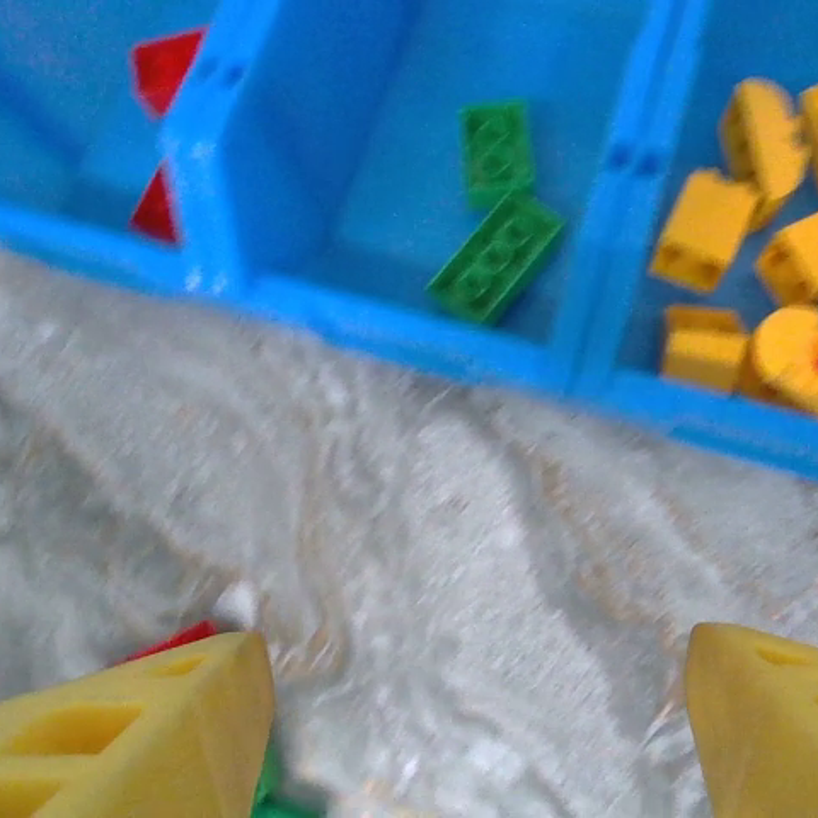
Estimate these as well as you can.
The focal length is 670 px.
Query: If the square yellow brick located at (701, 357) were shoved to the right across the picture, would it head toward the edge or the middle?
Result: The edge
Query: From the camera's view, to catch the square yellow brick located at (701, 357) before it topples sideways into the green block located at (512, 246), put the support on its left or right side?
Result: Left
